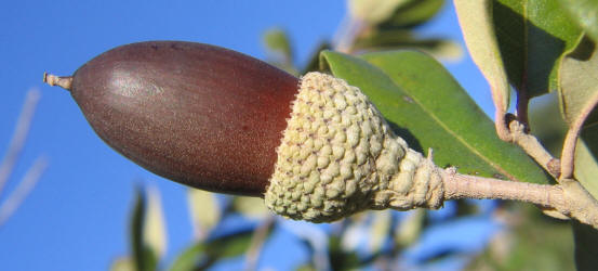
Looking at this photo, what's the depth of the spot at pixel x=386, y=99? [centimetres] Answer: The distance between the lens and the spot at pixel x=386, y=99 is 6.6 centimetres.
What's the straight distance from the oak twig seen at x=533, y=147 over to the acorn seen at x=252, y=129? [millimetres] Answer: The segment joining the oak twig seen at x=533, y=147 and the acorn seen at x=252, y=129 has a length of 19 millimetres.
